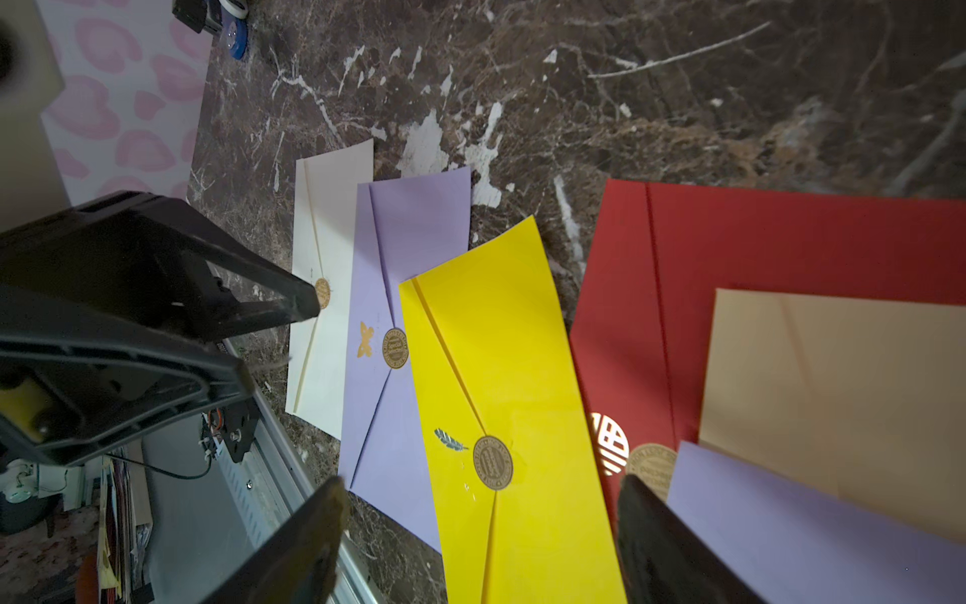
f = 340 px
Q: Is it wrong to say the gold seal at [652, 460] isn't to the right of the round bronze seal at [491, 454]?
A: yes
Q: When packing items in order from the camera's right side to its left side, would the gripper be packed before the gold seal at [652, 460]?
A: no
